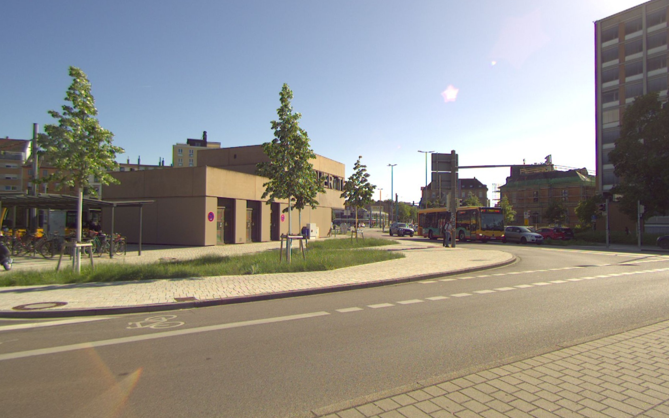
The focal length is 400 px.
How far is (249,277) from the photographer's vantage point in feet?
33.2

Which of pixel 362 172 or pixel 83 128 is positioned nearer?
pixel 83 128

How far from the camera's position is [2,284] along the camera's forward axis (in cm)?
947

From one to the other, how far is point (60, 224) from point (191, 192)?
8.35m

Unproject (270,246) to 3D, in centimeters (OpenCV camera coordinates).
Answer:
(-370, 207, 2300)

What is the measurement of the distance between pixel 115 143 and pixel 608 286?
13.2m

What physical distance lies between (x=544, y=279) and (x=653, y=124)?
48.4 m

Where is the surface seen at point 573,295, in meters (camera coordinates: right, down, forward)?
(4.56, 1.60, 7.73)

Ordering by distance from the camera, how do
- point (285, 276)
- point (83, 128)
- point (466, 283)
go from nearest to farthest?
point (466, 283) < point (285, 276) < point (83, 128)

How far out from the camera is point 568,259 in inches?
610

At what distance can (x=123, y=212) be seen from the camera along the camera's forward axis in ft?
84.6

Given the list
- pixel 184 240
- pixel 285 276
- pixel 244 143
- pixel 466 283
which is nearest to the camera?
pixel 466 283

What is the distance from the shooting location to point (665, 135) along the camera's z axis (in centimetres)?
4207

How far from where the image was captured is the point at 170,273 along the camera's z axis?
11040 mm

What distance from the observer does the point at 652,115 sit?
4517 cm

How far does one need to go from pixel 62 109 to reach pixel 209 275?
21.1ft

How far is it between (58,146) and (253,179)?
16665mm

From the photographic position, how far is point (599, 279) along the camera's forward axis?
10.1m

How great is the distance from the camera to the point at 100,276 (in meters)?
10.6

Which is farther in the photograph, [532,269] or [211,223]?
[211,223]

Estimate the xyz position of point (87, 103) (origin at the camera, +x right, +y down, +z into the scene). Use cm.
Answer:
(-726, -297, 1153)

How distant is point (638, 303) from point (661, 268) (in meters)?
7.43

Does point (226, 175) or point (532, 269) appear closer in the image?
point (532, 269)
